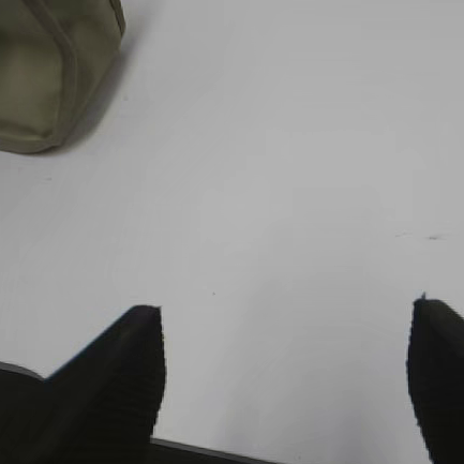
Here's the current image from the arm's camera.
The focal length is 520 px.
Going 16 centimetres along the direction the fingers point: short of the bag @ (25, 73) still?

Yep

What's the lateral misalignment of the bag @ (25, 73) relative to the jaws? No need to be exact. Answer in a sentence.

The off-center distance of the bag @ (25, 73) from the gripper centerline is 0.19 metres to the left.

